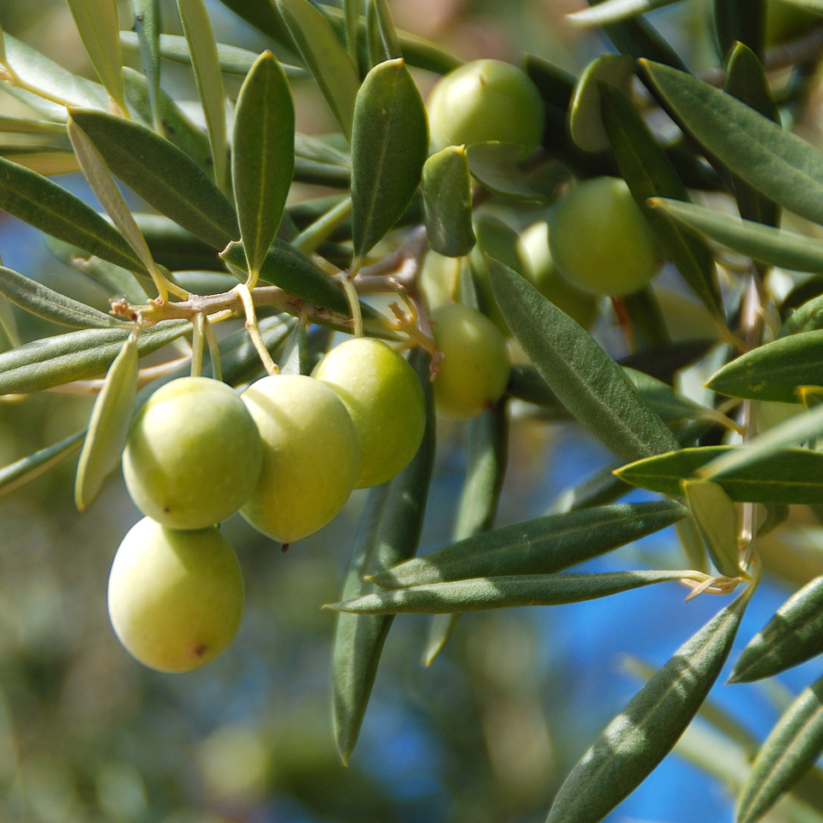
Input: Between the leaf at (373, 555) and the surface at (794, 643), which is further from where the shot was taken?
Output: the leaf at (373, 555)
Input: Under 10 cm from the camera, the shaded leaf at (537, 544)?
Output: no
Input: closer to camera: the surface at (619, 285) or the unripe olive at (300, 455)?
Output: the unripe olive at (300, 455)
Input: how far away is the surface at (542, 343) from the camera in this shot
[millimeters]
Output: 171 mm
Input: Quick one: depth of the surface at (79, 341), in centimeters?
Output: 17.4 cm
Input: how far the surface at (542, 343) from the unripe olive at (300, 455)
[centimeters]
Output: 3.7 cm
